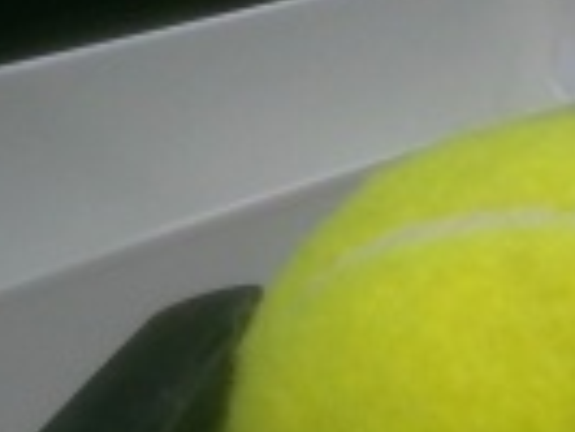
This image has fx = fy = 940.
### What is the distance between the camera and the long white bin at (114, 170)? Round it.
approx. 12 inches

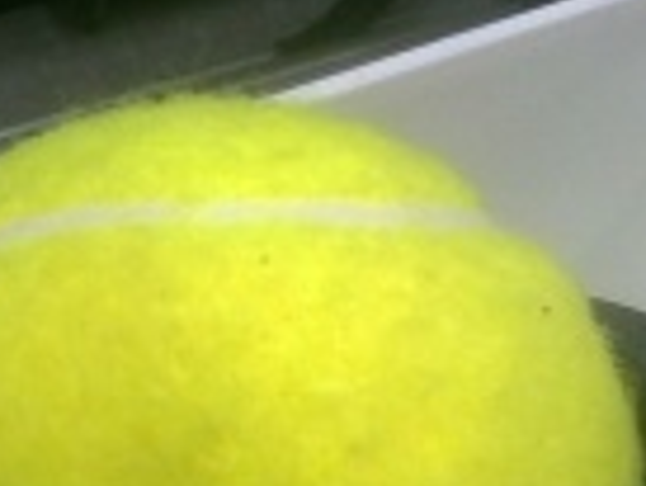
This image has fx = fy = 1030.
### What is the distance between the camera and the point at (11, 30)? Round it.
approx. 52 inches

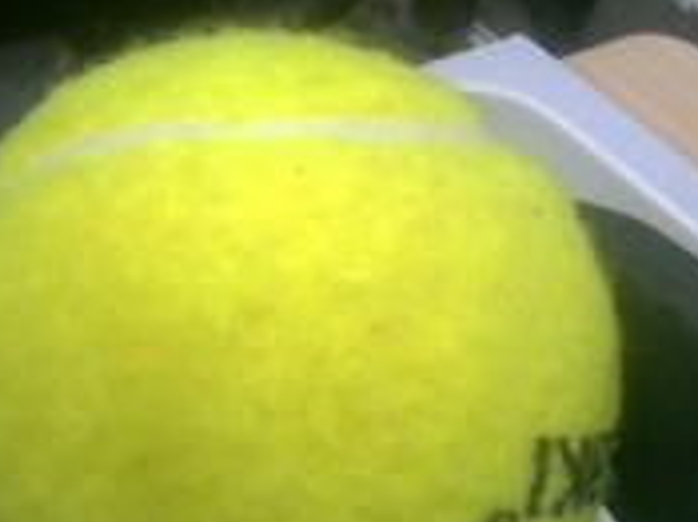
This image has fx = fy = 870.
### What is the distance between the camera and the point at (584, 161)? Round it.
approx. 8 inches

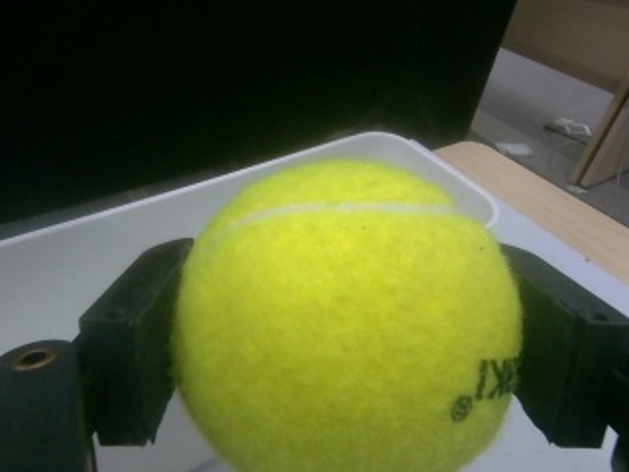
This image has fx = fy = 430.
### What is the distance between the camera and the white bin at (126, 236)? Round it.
approx. 8 inches

